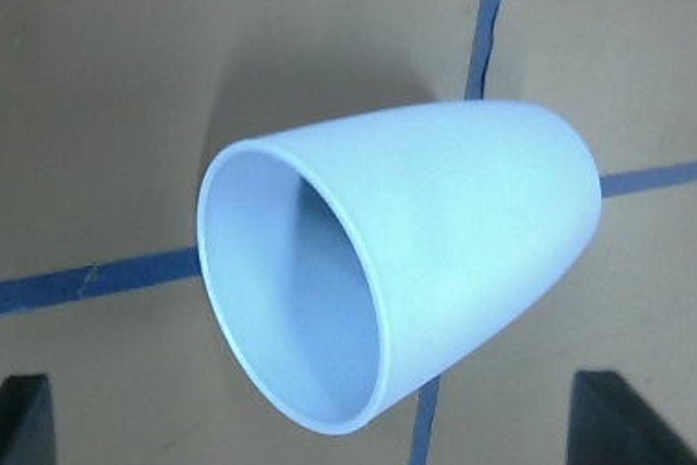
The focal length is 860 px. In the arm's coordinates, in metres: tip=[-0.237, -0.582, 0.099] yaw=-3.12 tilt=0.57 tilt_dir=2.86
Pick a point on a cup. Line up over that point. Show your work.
Cup: pixel (373, 242)
Spot straight below the gripper: (108, 211)
Offset right in the picture ≈ 0.040 m
Offset up in the picture ≈ 0.006 m (as if seen from straight overhead; perspective puts the point's pixel below the landing spot)
Picture right, in the arm's axes = (cos(yaw), sin(yaw)) = (cos(-3.12), sin(-3.12)) = (-1.000, -0.022)
Picture up, in the arm's axes = (-sin(yaw), cos(yaw)) = (0.022, -1.000)
Move = offset right * picture right + offset up * picture up = 0.040 * (-1.000, -0.022) + 0.006 * (0.022, -1.000) = (-0.040, -0.007) m
Target = tip + move = (-0.237, -0.582) + (-0.040, -0.007) = (-0.277, -0.589) m
Length of the move = sqrt((-0.040)^2 + (-0.007)^2) = 0.041 m
Already lined up (within 0.02 m)? 0.041 >= 0.02, so no
